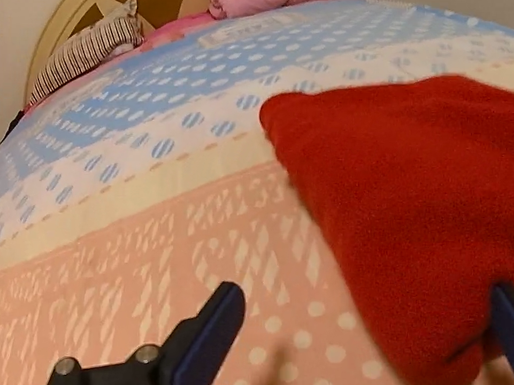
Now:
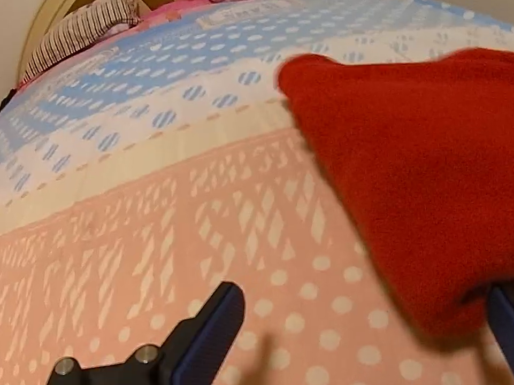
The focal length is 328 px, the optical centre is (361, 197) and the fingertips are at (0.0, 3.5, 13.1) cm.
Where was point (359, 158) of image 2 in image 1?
[348, 195]
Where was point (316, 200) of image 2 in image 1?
[311, 239]
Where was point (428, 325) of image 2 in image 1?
[417, 384]
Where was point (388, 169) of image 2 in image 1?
[374, 206]
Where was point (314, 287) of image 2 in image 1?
[309, 336]
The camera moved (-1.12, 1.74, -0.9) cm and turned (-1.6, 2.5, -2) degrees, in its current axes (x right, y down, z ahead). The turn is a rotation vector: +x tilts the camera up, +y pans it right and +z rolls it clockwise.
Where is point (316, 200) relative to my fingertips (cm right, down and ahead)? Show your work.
Match in image 1: (311, 239)
Lens distortion: small
Without the rotation = (311, 239) rotated by (1.6, -2.5, 2) degrees = (295, 228)
Parallax in y = 228 - 200 = 28 px
Pixels from centre = 228 - 197 = 31 px
Depth = (focal length * move down - pixels from centre * move ahead) / parallax = (328 * 1.74 - 31 * (-0.9)) / 28 = (570.72 - (-27.9)) / 28 = 598.62 / 28 = 21.4 cm
Right of the camera = (x - centre x) * depth / focal length = (316 - 361) * 21.4 / 328 = -2.9 cm
Down from the camera = (y - centre y) * depth / focal length = (200 - 197) * 21.4 / 328 = 0.2 cm
Offset = (right, down, depth) - fingertips = (-2.9, 0.2, 21.4) - (0.0, 3.5, 13.1) = (-2.9, -3.3, 8.3) cm
Between the fingers? no
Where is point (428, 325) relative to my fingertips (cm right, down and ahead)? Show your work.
Match in image 1: (417, 384)
Lens distortion: too large to triangulate
Estimated depth: about 12.2 cm
Right of the camera: about 2.7 cm
Down from the camera: about 5.1 cm
Offset = (right, down, depth) - fingertips = (2.7, 5.1, 12.2) - (0.0, 3.5, 13.1) = (2.7, 1.6, -0.9) cm
Between the fingers? maybe
